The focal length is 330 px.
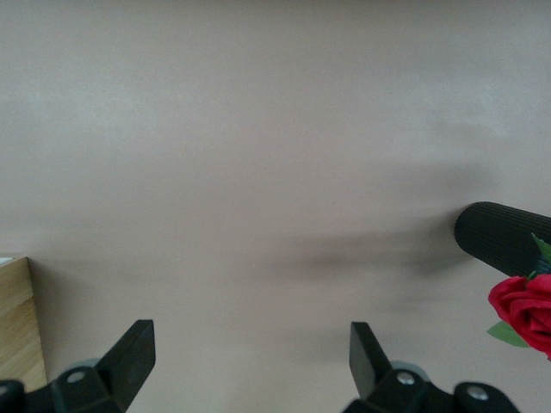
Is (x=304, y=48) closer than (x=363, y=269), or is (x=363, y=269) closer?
(x=304, y=48)

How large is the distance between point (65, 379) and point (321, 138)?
516mm

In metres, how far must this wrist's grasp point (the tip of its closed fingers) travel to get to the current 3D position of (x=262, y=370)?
0.55

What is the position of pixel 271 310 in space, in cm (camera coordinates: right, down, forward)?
(-1.1, 19.2, 62.5)

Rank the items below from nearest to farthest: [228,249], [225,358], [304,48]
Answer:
[304,48] < [228,249] < [225,358]

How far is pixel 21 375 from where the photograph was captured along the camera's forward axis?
55.9cm

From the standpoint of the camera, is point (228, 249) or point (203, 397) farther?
point (203, 397)

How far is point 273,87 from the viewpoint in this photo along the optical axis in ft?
1.81

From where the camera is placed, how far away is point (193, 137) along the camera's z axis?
0.56 m

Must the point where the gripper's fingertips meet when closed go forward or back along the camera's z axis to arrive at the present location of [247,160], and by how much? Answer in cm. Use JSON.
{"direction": "forward", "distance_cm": 41.0}

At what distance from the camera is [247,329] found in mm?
631

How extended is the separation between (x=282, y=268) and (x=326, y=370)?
0.23 metres

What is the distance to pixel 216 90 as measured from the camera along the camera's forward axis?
552 millimetres

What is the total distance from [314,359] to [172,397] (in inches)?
11.51

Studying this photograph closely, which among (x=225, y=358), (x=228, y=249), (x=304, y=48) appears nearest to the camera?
(x=304, y=48)

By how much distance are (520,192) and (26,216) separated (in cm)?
88.1

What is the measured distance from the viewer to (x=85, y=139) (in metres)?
0.56

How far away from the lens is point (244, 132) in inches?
22.25

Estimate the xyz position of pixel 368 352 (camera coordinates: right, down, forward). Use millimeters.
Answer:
(34, 54, 124)

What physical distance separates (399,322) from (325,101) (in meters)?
0.43

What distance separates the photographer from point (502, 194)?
594mm

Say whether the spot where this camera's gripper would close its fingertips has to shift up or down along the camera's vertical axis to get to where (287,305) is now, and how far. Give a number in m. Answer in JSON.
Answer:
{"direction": "down", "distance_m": 0.124}

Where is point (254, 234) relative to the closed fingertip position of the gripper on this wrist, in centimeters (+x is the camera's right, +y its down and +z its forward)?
(-3.1, -1.2, 43.4)

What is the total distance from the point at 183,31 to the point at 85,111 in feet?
0.69

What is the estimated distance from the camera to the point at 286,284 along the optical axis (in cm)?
61.6

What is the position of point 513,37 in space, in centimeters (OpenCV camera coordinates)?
(38.9, -28.1, 54.5)

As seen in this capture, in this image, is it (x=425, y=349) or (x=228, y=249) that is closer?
(x=228, y=249)
